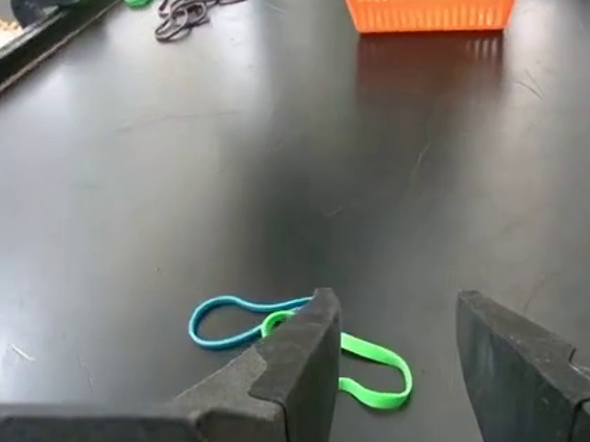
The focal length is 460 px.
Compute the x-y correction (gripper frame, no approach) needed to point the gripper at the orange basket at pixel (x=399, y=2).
21mm to the right; 103mm up

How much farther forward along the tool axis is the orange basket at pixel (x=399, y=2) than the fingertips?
about 301mm

